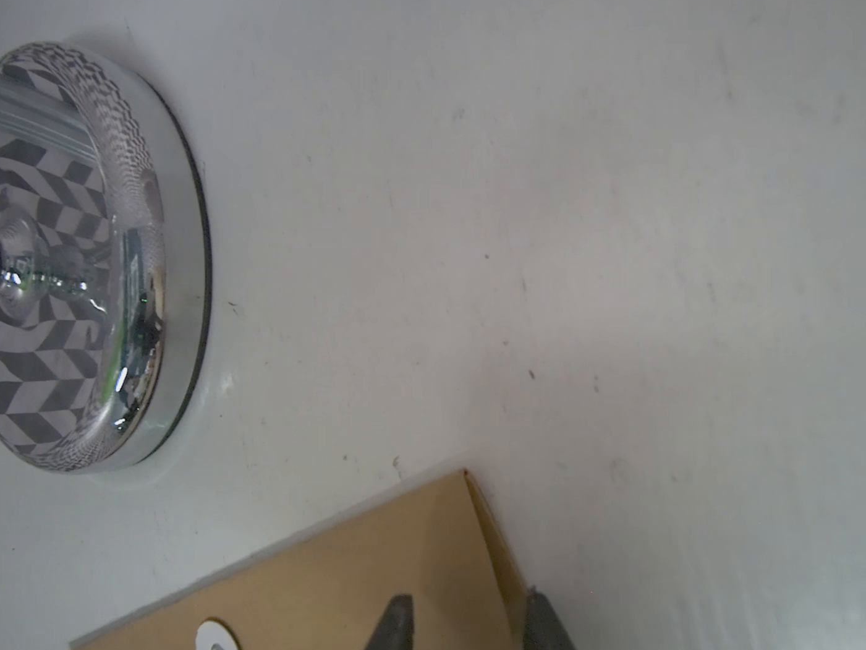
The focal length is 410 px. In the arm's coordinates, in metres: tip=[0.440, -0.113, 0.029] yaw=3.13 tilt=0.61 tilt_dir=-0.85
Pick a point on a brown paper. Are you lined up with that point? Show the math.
Brown paper: pixel (297, 608)
Spot straight below the gripper: (470, 576)
Gap right in the image ≈ -0.063 m
Gap up in the image ≈ -0.025 m
Image right, in the arm's axes = (cos(yaw), sin(yaw)) = (cos(3.13), sin(3.13)) = (-1.000, 0.012)
Image up, in the arm's axes = (-sin(yaw), cos(yaw)) = (-0.012, -1.000)
Move = gap right × image right + gap up × image up = -0.063 × (-1.000, 0.012) + (-0.025) × (-0.012, -1.000) = (0.063, 0.024) m
New position = tip + move = (0.440, -0.113) + (0.063, 0.024) = (0.503, -0.089) m
Length of the move = √(0.063² + 0.024²) = 0.067 m
Lined up (within 0.02 m)? 0.067 ≥ 0.02, so no
